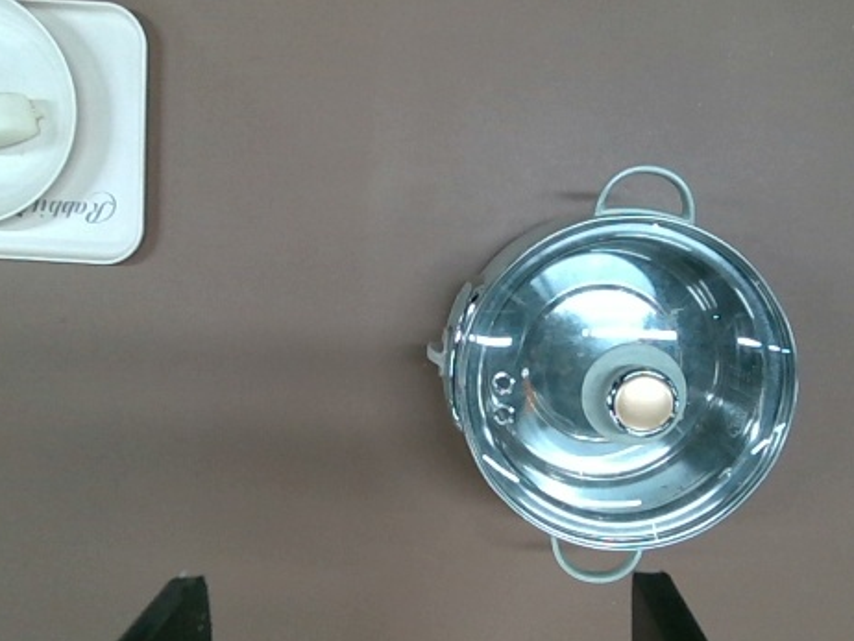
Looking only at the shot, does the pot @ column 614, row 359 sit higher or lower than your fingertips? The pot @ column 614, row 359 is higher in the shot.
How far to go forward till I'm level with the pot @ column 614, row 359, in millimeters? 315 millimeters along the approach axis.
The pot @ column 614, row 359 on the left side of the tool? no
